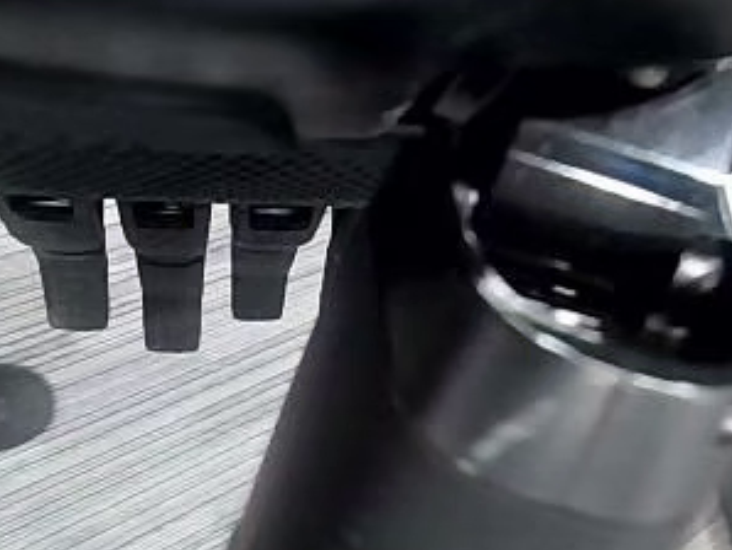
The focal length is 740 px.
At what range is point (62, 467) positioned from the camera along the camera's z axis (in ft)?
1.876

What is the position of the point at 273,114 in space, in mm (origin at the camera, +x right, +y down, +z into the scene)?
(-8, -14, 68)

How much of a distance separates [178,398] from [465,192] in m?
0.606

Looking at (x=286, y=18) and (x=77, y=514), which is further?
(x=77, y=514)

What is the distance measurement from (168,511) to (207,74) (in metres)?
0.624

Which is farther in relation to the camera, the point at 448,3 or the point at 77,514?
the point at 77,514

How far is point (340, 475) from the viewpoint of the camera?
2.57 inches

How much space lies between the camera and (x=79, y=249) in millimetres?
131

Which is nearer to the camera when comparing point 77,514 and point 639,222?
point 639,222

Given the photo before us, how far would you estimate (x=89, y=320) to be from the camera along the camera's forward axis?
0.562 ft

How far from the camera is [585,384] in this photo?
58 millimetres

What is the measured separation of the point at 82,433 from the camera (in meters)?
0.582

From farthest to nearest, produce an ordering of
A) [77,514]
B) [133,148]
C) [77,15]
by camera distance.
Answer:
[77,514] → [133,148] → [77,15]

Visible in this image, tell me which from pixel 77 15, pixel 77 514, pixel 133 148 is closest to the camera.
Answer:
pixel 77 15

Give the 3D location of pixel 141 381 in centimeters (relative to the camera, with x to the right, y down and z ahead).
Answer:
(-19.3, 9.1, 61.5)

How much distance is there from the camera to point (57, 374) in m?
0.575

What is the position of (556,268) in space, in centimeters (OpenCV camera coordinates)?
(1.5, 0.0, 6.5)

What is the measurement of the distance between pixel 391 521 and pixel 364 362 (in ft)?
0.046

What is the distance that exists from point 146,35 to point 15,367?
0.572 m

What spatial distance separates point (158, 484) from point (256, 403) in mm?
117

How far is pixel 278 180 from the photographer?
0.086 meters

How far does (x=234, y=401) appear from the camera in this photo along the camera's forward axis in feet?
2.181

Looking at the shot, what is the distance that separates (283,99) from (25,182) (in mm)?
43
